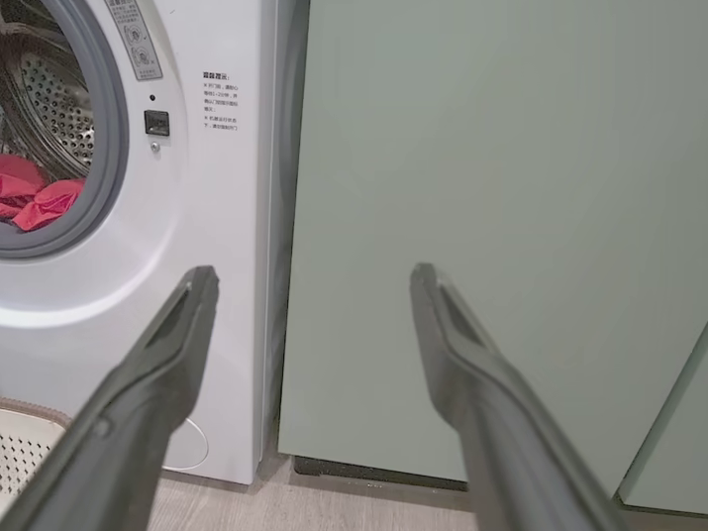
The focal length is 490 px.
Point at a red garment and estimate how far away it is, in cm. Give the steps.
Pixel: (31, 215)
Opposite edges: (24, 230), (74, 179)
Span in the image = sqrt((74 - 24)^2 + (230 - 179)^2) = 71 px
Physical span: about 8.3 cm
Depth = focal length * physical span / span in the image = 490 * 8.3 / 71 = 57.3 cm
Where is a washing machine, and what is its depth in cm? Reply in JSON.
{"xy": [124, 54], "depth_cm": 43.7}
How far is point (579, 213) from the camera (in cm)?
44.6
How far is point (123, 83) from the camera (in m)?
0.450
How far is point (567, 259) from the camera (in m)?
0.466
